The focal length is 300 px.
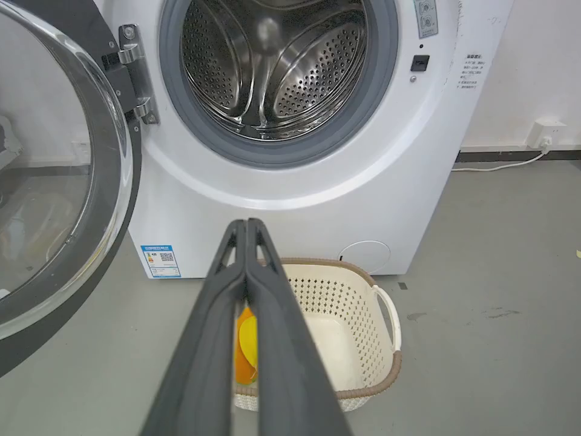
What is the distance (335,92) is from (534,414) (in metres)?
0.643

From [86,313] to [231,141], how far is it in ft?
1.705

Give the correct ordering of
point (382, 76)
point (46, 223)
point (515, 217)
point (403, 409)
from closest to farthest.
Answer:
point (46, 223)
point (382, 76)
point (403, 409)
point (515, 217)

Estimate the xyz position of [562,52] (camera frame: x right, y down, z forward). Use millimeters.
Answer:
(831, -505, 946)

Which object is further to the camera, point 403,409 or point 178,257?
point 178,257

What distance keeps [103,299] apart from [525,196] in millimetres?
1283

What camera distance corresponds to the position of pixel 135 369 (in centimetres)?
53.9

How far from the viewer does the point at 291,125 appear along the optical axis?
534 millimetres

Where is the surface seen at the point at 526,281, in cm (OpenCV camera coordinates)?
(55.4, 15.0, 75.7)

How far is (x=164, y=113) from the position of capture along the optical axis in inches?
17.44

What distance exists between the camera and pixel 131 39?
1.211 ft

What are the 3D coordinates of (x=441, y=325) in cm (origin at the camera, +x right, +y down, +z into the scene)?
(31.0, 22.5, 65.8)

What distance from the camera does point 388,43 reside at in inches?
16.31

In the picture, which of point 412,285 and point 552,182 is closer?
point 412,285

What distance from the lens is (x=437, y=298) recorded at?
0.708 m

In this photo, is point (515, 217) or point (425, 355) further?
point (515, 217)

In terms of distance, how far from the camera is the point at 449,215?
0.941 meters

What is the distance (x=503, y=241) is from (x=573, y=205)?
344mm

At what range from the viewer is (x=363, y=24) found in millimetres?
425

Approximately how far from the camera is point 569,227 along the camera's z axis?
0.913 m

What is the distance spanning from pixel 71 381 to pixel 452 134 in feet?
2.659

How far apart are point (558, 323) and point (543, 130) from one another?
0.724m

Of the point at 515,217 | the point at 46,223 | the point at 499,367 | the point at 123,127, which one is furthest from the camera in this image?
the point at 515,217
